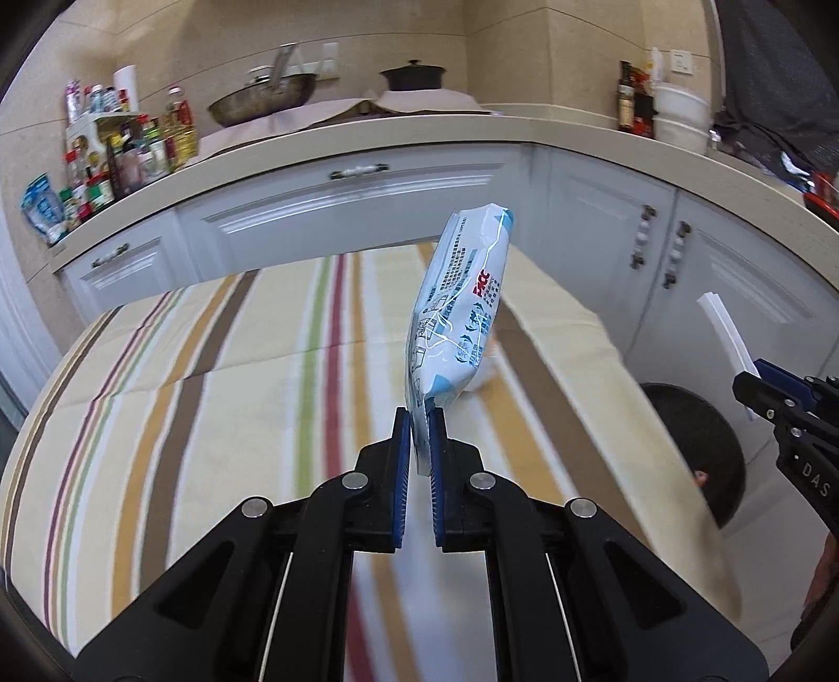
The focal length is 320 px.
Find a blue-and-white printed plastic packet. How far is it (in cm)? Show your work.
Location: (459, 297)
Edges: (411, 324), (484, 347)
Apparent size = √((484 − 411)² + (347 − 324)²) = 77 px
Physical size ≈ 3.1 cm
Depth = focal length × physical size ÷ apparent size = 320 × 3.1 ÷ 77 = 12.9 cm
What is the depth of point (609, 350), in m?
0.243
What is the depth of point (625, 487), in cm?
15.1
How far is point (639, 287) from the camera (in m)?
0.488
